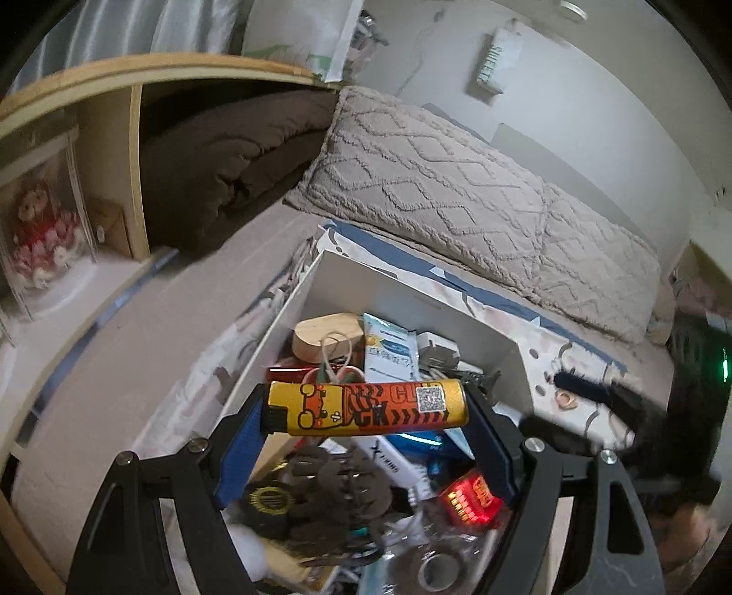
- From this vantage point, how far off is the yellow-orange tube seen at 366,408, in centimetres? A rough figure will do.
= 10
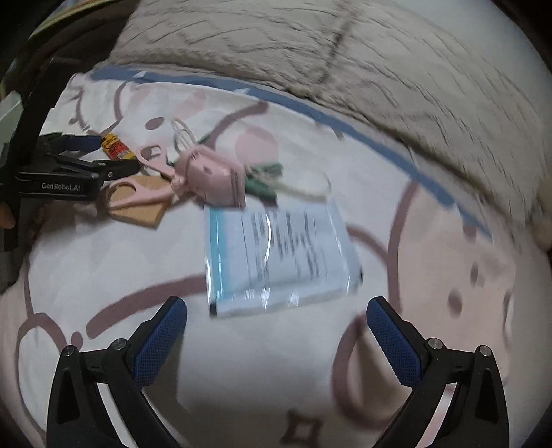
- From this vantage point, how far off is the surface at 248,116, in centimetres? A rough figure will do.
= 18
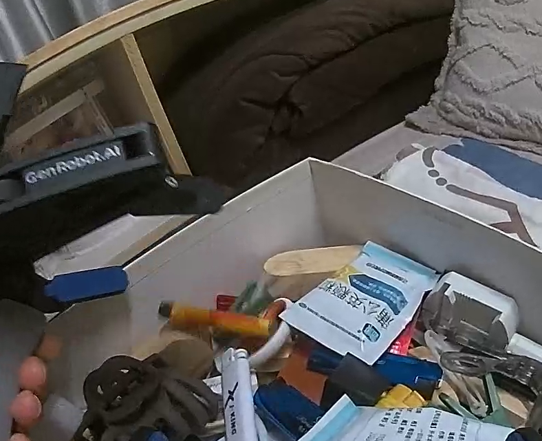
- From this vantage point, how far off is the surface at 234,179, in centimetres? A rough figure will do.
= 54
